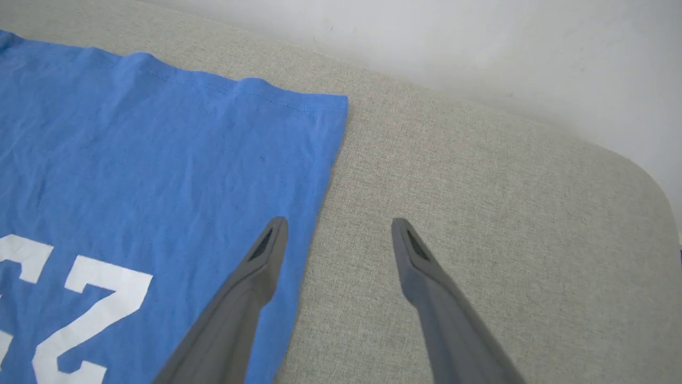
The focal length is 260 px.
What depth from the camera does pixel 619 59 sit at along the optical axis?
0.909 ft

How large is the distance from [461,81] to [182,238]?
15.80 inches

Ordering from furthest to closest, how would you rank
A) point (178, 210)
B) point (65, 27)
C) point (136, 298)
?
point (65, 27), point (178, 210), point (136, 298)

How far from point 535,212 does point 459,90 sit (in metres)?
0.24

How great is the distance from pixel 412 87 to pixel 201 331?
27.9 centimetres

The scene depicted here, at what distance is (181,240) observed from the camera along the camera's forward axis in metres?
0.19

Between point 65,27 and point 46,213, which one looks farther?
point 65,27

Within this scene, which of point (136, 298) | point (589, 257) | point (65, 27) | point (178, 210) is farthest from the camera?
point (65, 27)

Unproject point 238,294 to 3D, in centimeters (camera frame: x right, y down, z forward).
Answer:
(-2.8, 2.9, 7.3)

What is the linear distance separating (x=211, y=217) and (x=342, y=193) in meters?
0.10

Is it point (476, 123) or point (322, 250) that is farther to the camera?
point (476, 123)

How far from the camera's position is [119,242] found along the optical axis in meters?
0.19

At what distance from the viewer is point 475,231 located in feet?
0.72

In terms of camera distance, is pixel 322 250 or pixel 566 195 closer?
pixel 322 250

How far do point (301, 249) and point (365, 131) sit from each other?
122 mm

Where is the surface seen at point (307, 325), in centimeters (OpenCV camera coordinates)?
(-2.2, 9.3, 18.1)

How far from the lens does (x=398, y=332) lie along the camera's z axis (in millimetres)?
186

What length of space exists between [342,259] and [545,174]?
0.717 feet

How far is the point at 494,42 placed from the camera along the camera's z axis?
1.026ft

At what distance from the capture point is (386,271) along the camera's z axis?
19.9cm

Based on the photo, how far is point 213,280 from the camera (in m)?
0.18

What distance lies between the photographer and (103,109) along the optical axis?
0.23 meters

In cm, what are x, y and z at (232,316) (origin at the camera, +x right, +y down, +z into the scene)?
(-2.7, 3.2, 6.7)
